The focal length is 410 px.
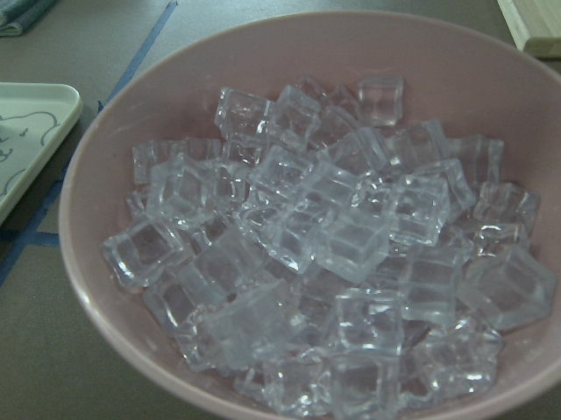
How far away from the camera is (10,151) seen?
313 millimetres

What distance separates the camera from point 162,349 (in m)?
0.135

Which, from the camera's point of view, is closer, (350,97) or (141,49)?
(350,97)

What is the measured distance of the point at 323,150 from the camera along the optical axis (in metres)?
0.213

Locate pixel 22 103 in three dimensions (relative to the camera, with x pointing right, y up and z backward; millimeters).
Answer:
(-224, 94, -351)

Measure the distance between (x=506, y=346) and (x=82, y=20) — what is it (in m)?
0.493

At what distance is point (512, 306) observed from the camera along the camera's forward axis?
0.487ft

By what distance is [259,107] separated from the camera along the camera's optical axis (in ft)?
0.684

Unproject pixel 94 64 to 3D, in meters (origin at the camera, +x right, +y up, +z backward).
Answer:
(-0.177, 0.140, -0.385)

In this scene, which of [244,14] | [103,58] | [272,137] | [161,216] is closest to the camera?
[161,216]

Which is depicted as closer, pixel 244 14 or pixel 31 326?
pixel 31 326

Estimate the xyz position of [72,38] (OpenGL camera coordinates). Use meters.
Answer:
(-0.216, 0.181, -0.421)

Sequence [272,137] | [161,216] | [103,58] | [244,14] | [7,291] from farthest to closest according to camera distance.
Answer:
[244,14]
[103,58]
[7,291]
[272,137]
[161,216]

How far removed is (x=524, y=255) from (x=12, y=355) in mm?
247

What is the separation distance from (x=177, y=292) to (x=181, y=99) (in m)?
0.101

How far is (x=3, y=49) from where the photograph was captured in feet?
1.372

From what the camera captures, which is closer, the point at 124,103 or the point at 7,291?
the point at 124,103

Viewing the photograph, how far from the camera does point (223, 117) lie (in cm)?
20.8

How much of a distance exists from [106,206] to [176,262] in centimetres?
3.8

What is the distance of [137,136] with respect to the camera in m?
0.189

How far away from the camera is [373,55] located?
0.728ft

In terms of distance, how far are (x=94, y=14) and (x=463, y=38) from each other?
1.354 feet

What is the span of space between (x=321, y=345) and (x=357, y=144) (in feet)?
0.350
